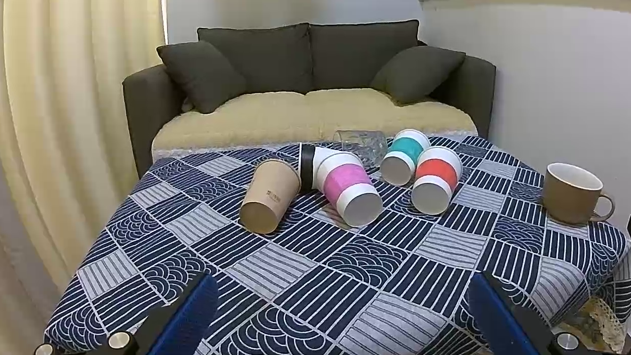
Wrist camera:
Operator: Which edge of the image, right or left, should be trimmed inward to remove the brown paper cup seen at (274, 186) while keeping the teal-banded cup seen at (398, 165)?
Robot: Left.
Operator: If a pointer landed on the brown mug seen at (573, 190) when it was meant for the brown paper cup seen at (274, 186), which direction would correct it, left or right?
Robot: Left.
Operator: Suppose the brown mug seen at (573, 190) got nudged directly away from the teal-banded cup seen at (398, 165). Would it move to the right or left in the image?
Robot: Right.
